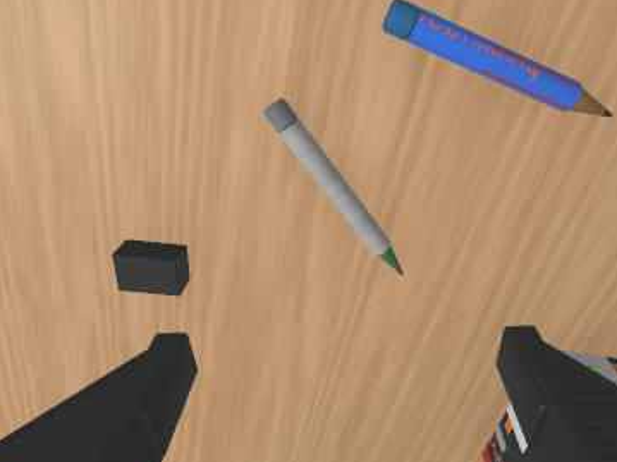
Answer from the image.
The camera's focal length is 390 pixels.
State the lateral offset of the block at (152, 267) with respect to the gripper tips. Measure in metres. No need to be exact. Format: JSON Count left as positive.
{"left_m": 0.11}
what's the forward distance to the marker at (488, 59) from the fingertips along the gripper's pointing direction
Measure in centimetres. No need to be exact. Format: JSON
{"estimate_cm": 7}
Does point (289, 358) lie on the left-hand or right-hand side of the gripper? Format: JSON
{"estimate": "left"}
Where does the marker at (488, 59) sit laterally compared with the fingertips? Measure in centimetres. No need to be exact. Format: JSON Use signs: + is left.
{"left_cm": -6}
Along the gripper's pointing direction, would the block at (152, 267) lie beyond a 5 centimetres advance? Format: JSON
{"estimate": true}
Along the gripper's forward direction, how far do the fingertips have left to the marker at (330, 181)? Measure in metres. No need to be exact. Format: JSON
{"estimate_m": 0.08}
